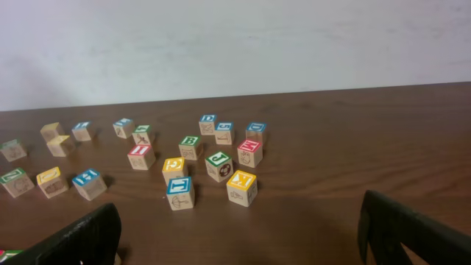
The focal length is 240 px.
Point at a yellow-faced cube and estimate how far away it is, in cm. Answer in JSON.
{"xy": [53, 183], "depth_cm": 35.9}
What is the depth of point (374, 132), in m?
0.420
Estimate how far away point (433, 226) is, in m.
0.064
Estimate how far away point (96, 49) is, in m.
0.594
